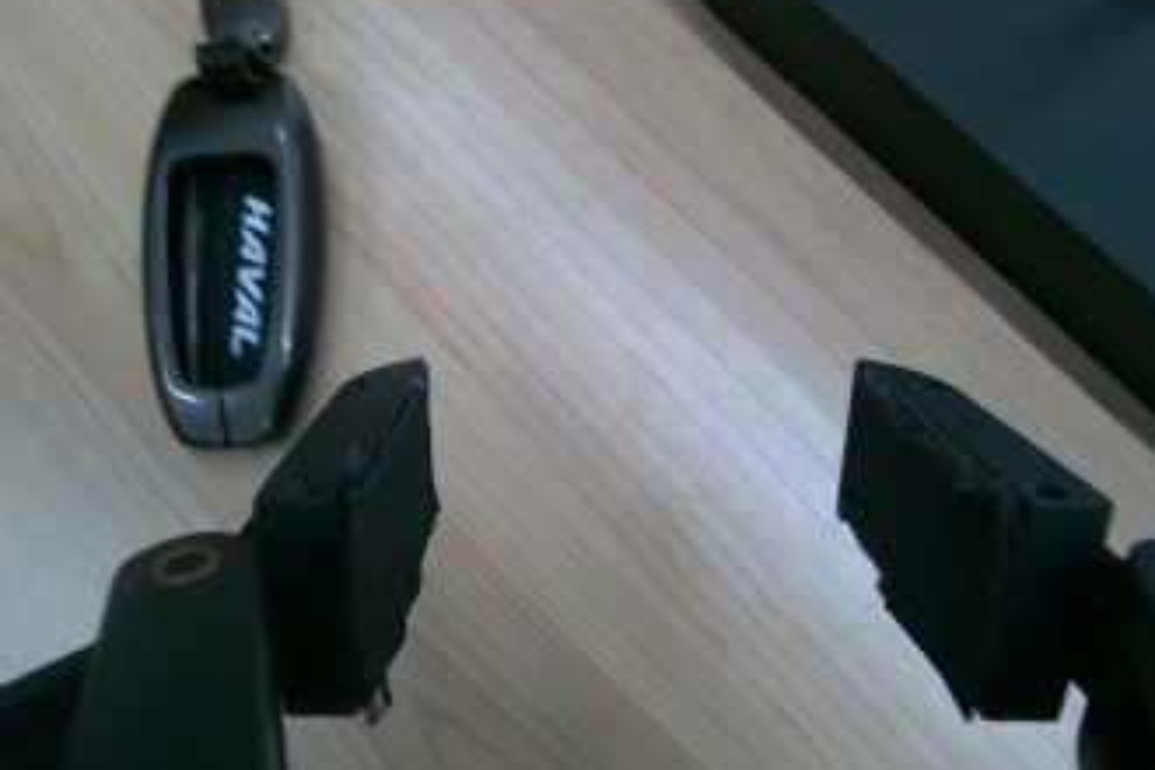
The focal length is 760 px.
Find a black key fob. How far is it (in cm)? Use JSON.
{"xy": [236, 211], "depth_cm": 17.2}
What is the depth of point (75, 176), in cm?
19.2
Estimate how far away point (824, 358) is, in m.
0.180
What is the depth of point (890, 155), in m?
0.185
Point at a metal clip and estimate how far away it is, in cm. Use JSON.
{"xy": [246, 22], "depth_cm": 19.1}
